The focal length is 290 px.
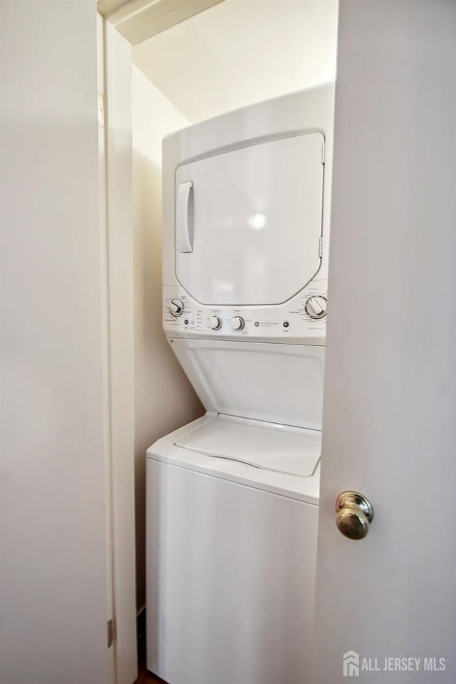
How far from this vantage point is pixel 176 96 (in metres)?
1.50

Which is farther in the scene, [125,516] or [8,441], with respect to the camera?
[125,516]

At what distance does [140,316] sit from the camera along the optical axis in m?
1.35

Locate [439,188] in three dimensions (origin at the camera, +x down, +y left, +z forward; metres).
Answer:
(-0.26, -0.36, 0.49)

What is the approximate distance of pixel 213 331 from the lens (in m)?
1.17

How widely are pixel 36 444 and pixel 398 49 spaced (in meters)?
1.13

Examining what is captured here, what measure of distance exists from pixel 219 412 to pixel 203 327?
1.64ft

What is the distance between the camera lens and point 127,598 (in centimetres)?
116

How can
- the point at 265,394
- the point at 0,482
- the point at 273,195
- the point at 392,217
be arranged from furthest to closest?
the point at 265,394
the point at 273,195
the point at 0,482
the point at 392,217

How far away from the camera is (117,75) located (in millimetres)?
1003

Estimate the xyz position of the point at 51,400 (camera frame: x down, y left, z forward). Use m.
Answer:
(0.16, 0.48, 0.77)

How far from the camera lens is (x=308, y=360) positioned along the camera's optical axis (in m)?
1.08

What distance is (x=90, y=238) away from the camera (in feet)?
2.84

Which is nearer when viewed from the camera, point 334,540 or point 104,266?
point 334,540

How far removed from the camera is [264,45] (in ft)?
3.93

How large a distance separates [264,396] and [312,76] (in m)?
1.55

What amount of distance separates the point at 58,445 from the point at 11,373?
0.80 feet

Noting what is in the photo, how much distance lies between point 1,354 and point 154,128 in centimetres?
132

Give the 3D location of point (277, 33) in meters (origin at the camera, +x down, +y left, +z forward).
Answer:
(-1.23, -0.20, 1.14)

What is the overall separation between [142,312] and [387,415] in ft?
3.68

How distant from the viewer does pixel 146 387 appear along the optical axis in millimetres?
1399

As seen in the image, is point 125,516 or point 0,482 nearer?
point 0,482

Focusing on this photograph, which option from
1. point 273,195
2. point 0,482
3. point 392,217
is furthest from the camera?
point 273,195
